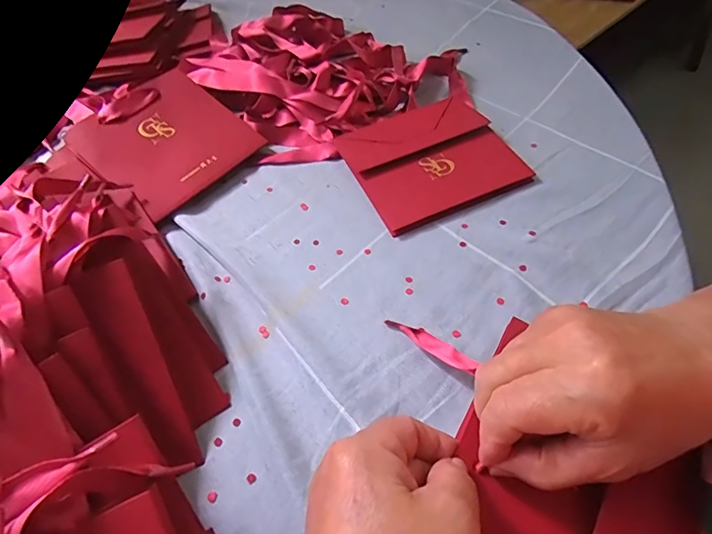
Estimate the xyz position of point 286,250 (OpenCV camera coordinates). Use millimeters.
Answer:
(-60, -14, 384)

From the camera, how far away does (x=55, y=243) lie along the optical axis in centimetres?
29.5

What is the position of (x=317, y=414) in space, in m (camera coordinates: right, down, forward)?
(-0.025, 0.095, 0.289)

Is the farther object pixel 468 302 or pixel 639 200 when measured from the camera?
pixel 639 200

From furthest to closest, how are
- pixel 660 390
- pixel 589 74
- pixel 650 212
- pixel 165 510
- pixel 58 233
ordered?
pixel 589 74 → pixel 650 212 → pixel 58 233 → pixel 165 510 → pixel 660 390

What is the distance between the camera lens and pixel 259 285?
1.154 feet

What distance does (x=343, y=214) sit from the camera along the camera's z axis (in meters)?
0.403

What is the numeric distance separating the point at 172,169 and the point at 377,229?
0.212 m

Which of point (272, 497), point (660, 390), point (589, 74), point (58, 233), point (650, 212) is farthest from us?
point (589, 74)

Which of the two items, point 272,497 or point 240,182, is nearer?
point 272,497

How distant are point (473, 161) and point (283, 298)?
0.213 m

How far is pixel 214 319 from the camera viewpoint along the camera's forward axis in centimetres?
34.1

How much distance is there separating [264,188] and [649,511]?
1.227 ft

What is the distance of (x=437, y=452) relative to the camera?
8.82 inches

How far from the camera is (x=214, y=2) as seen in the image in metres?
0.734

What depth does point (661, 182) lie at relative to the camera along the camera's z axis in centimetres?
37.8

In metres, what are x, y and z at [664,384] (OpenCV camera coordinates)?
(0.122, 0.046, 0.176)

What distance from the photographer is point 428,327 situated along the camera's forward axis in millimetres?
319

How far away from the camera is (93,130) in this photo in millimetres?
440

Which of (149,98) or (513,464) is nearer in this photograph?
(513,464)

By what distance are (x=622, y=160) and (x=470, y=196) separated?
0.146m

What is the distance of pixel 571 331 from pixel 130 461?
8.30 inches

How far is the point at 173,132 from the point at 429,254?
294 millimetres
